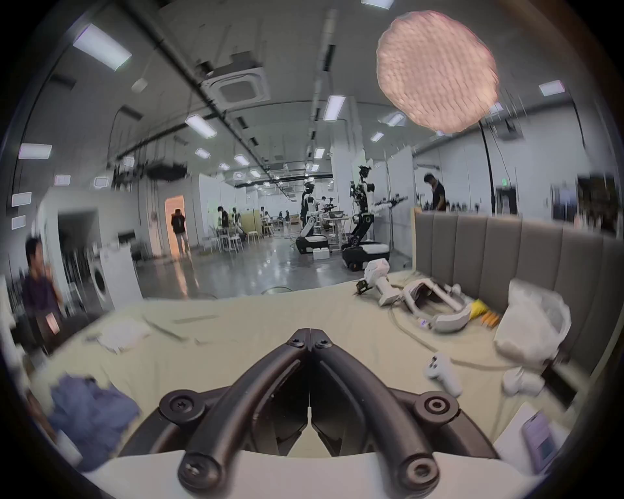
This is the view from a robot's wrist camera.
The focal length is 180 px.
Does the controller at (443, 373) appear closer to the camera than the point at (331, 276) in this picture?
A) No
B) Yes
B
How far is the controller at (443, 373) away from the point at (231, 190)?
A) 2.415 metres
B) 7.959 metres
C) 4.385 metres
B
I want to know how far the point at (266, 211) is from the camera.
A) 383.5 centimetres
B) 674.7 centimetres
B
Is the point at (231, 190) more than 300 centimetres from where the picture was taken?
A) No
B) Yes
B
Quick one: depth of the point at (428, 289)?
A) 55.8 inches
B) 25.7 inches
B
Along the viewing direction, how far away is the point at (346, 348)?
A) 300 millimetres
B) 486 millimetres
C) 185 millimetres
B
